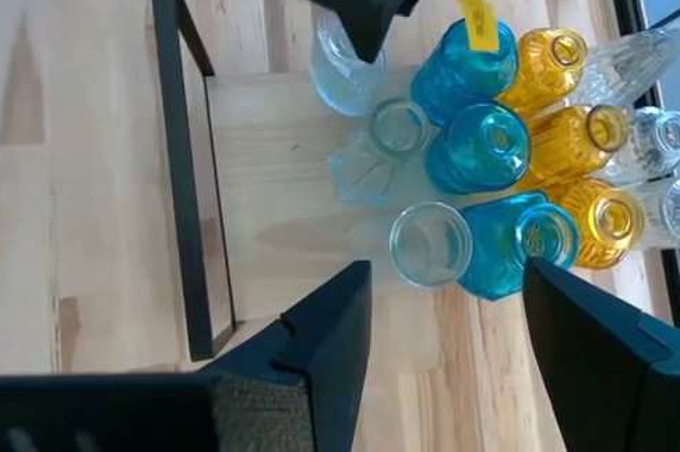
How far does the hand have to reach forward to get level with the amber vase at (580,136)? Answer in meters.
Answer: 0.231
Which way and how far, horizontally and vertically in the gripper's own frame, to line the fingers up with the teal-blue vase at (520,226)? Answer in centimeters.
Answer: right 5.9, then down 5.7
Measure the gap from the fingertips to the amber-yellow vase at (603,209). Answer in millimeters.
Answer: 259
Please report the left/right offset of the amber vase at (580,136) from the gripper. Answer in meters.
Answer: right 0.116
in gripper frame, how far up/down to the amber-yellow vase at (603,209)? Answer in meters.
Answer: down 0.066
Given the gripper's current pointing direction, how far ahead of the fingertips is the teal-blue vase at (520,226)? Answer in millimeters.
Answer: 161
